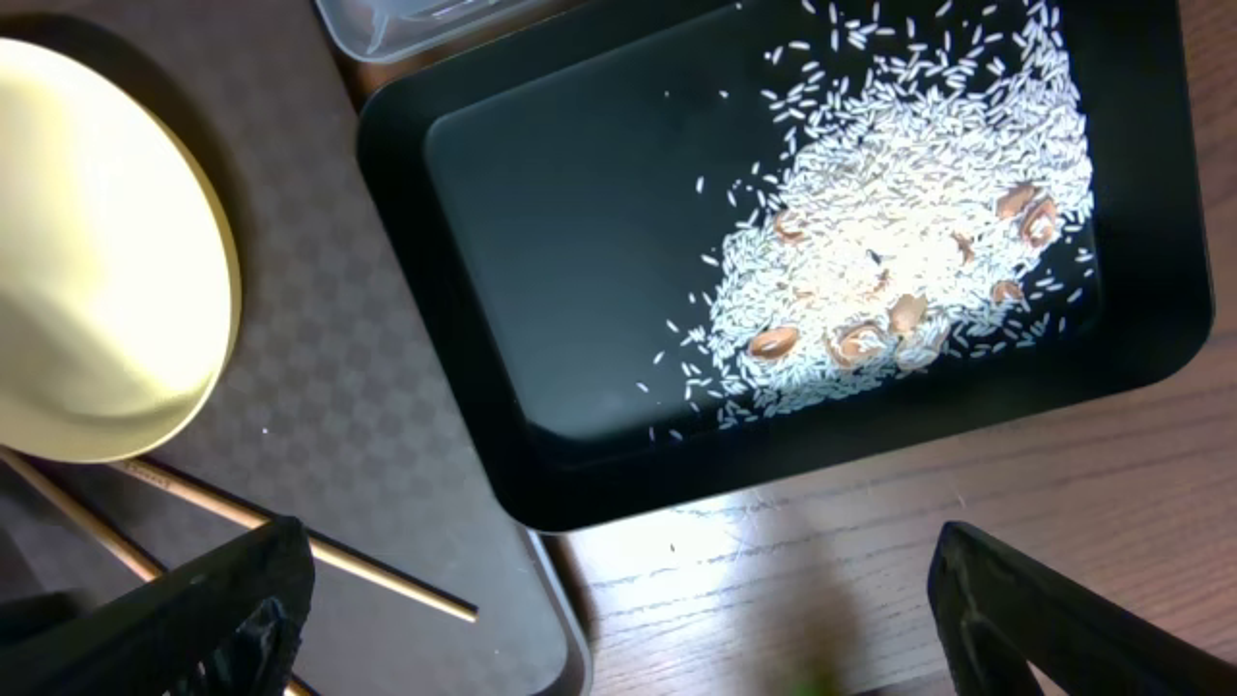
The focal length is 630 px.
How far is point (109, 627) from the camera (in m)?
0.062
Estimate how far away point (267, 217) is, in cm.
27.7
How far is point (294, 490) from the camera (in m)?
0.312
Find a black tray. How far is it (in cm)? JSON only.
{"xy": [542, 290], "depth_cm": 27.4}
